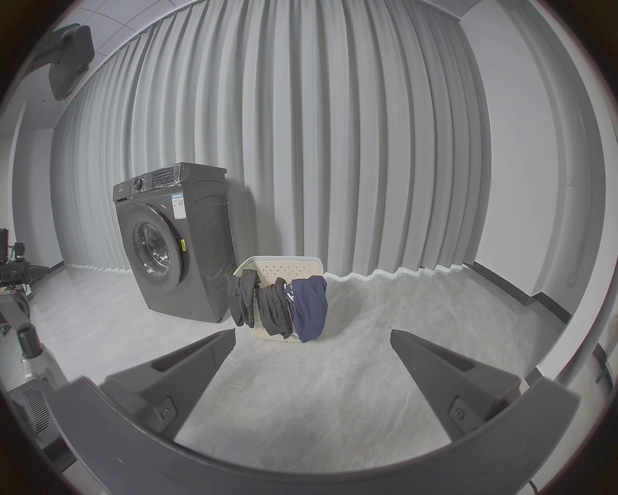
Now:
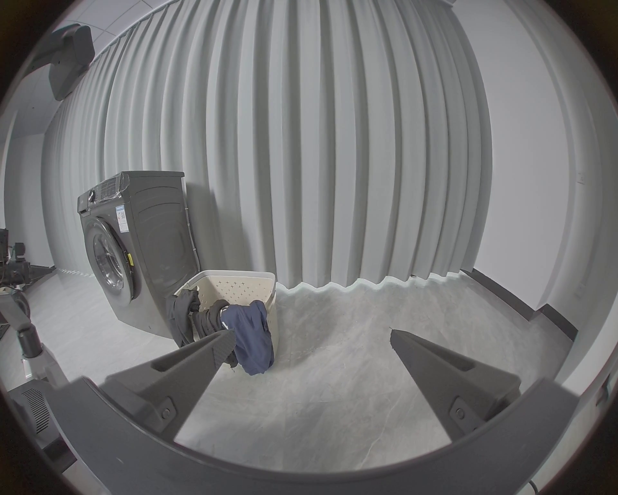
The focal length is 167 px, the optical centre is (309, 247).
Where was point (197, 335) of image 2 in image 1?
[257, 310]
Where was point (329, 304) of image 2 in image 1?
[353, 289]
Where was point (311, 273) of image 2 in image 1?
[336, 264]
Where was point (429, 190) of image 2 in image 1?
[436, 192]
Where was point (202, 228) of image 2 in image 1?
[238, 221]
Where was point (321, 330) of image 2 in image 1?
[350, 309]
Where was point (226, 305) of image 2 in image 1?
[284, 281]
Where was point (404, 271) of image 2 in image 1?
[415, 263]
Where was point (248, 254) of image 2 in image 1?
[279, 247]
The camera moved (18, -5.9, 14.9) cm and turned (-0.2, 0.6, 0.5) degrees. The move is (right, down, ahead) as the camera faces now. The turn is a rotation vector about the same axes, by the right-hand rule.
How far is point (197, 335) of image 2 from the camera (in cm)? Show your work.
Same point in image 1: (257, 310)
Lens distortion: too large to triangulate
Estimated depth ≈ 46.7 cm
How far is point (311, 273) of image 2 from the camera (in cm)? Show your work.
Same point in image 1: (336, 264)
Lens distortion: small
With the camera's turn undone = (336, 264) rotated by (0.2, -0.6, -0.5) degrees = (334, 263)
Parallax in x = 334 − 311 = 23 px
Pixels from centre = 334 − 309 = 25 px
Depth = (focal length × move right − pixels from centre × move ahead) ÷ parallax = (167 × 18 − 25 × 14.9) ÷ 23 = (3006 − 372.5) ÷ 23 = 2633.5 ÷ 23 = 114.5 cm
